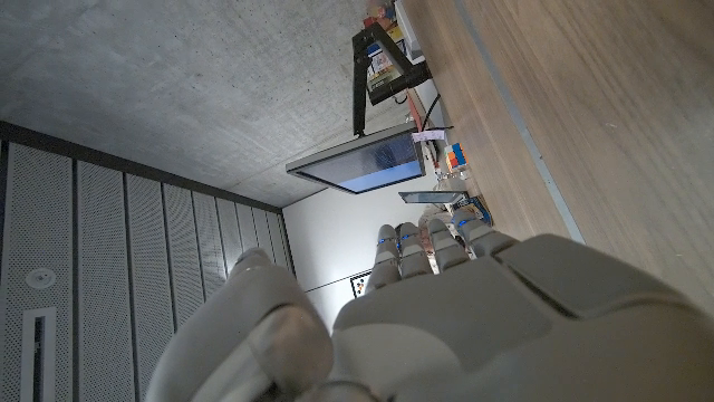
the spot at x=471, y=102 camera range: 0.40 m
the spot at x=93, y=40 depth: 0.85 m
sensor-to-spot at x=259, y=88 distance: 1.21 m
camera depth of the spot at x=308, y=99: 1.37 m
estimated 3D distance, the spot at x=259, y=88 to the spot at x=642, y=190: 1.36 m
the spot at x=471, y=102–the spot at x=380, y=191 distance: 2.00 m
